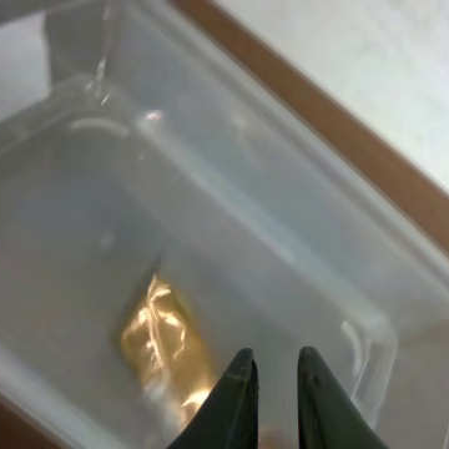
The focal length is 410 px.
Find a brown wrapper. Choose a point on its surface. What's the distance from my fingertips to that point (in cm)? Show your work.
Where the fingertips would meet: at (277, 368), depth ≈ 9.5 cm
Brown wrapper: at (162, 347), depth ≈ 25.3 cm
Ahead = object depth − fingertip depth = 25.3 − 9.5 = 15.8 cm
Right of the fingertips ≈ -7.4 cm
Down from the fingertips ≈ 4.3 cm
Total distance = √(ahead² + right² + down²) = √(15.8² + (-7.4)² + 4.3²) = 18.0 cm
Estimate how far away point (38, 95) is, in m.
0.255
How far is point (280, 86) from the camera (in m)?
0.416
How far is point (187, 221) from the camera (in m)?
0.303
